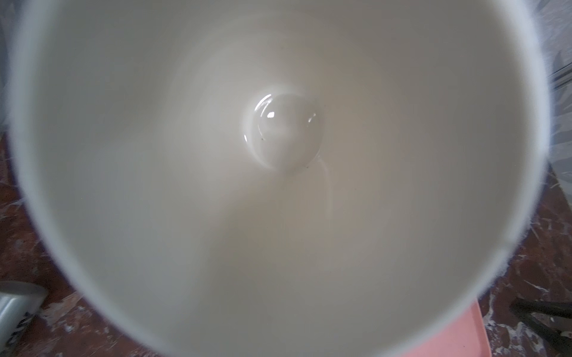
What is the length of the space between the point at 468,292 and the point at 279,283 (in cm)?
5.8

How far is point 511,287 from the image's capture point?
374 mm

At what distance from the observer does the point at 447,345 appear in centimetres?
30.9

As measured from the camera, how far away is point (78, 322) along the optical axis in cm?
22.6

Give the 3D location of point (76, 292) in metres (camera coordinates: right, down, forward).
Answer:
(-0.244, 0.126, 0.235)

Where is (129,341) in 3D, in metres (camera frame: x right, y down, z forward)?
(-0.179, 0.176, 0.230)

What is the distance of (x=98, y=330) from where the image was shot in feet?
0.749

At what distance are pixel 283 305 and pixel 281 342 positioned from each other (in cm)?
1.4

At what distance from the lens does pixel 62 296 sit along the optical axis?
23.0 centimetres

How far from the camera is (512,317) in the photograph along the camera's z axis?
0.355 metres

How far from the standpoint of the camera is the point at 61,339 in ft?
0.721

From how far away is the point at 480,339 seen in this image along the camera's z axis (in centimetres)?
32.2

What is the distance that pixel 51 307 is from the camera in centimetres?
22.6

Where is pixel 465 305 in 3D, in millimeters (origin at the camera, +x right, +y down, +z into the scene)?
(50, 33, 55)
